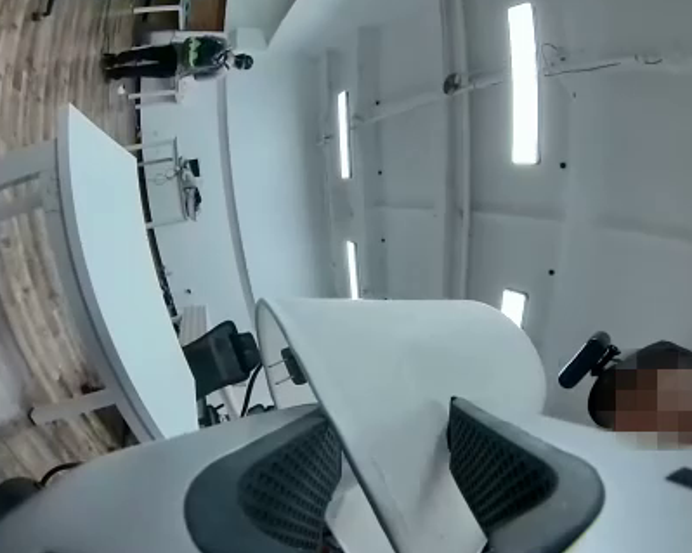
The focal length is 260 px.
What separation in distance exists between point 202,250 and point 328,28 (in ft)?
13.49

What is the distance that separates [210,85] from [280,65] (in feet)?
4.09

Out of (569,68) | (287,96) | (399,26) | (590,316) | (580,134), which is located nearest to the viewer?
(569,68)

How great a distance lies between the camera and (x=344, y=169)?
138.57 inches

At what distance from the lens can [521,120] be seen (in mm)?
1332

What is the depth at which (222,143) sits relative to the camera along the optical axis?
157.06 inches

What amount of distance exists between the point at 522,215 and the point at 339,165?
322.6cm

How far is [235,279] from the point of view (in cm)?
470.4

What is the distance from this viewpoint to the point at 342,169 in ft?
11.60

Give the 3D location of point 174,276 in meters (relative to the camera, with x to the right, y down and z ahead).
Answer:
(-2.935, 0.011, 4.229)

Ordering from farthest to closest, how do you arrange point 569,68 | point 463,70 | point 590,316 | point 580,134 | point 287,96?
point 287,96
point 463,70
point 590,316
point 580,134
point 569,68

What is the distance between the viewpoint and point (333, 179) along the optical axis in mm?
4629

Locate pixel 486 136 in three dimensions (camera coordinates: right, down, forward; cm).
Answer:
(143.4, -150.3, 229.5)

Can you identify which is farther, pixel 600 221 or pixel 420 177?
pixel 420 177

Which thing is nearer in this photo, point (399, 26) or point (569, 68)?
point (569, 68)

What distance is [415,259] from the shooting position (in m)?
3.66

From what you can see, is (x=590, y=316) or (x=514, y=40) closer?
(x=514, y=40)

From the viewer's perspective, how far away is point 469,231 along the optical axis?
2.77 m

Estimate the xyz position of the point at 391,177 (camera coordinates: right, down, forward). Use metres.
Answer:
(0.638, -1.473, 3.693)

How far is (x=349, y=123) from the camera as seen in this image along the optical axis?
3280 millimetres

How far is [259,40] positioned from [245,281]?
4.22 metres

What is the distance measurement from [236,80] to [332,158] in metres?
2.13

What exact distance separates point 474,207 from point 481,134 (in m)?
0.82
